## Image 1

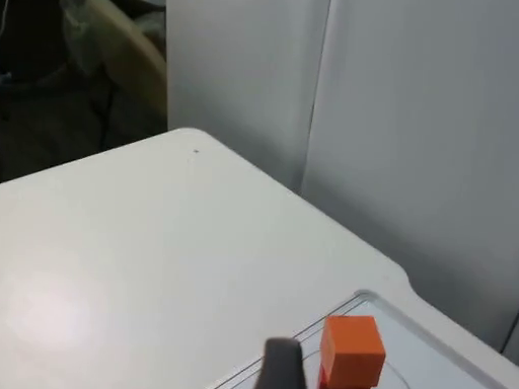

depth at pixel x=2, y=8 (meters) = 3.13
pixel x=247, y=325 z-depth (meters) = 0.73
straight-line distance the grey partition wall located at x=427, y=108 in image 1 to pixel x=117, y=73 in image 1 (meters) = 1.52
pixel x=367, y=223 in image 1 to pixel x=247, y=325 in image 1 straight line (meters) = 0.31
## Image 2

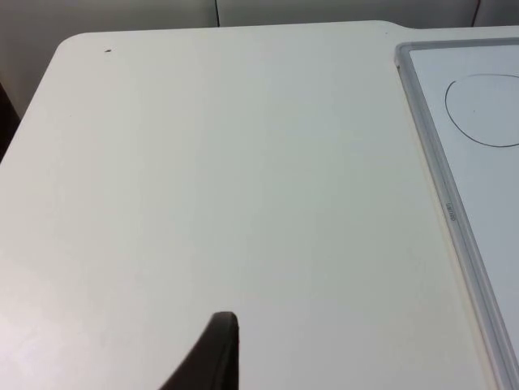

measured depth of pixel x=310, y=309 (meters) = 0.43
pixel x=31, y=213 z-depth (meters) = 0.53
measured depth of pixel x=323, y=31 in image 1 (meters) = 0.88
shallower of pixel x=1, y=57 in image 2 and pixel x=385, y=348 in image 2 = pixel x=385, y=348 in image 2
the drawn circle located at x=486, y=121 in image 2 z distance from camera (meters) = 0.57
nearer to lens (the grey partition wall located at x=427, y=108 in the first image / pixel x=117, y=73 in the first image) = grey partition wall located at x=427, y=108 in the first image
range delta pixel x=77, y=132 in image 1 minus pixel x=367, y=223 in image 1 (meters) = 1.63
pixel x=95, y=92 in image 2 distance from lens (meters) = 0.66
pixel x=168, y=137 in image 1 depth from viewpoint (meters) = 1.08
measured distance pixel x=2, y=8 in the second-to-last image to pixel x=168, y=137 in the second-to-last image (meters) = 2.49
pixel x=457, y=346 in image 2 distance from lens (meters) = 0.40
